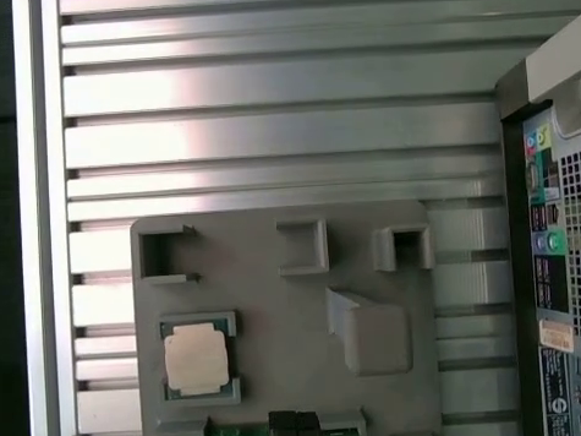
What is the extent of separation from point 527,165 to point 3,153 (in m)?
1.237

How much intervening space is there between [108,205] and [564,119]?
31.4 cm

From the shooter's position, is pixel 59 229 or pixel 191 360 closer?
pixel 191 360

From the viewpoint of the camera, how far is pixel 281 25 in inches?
14.77

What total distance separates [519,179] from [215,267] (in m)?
0.225

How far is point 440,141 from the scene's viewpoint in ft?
1.219

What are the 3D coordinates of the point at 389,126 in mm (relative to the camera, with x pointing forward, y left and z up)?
(371, -74, 68)

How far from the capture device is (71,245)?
35.7 cm

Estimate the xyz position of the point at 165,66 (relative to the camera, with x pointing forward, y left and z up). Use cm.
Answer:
(37.0, 9.5, 11.5)

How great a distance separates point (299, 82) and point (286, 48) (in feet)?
0.093

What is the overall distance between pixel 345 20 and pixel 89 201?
9.35 inches

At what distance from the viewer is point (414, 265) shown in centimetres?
34.7

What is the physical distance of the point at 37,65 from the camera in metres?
0.368

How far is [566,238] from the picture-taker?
0.309m

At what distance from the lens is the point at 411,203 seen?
0.363m

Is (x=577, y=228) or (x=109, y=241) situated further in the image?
(x=109, y=241)

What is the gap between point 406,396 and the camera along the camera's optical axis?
0.351 metres

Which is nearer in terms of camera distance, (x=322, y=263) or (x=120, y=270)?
(x=322, y=263)

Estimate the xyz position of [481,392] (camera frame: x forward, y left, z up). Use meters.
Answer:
(0.358, -0.141, -0.129)

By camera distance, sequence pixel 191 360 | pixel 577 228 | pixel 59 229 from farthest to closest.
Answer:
pixel 59 229, pixel 191 360, pixel 577 228

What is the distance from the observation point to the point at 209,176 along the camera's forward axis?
36.4 cm

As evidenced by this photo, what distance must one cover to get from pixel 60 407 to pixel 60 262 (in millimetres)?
108

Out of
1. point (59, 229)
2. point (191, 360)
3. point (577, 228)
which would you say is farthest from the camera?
point (59, 229)
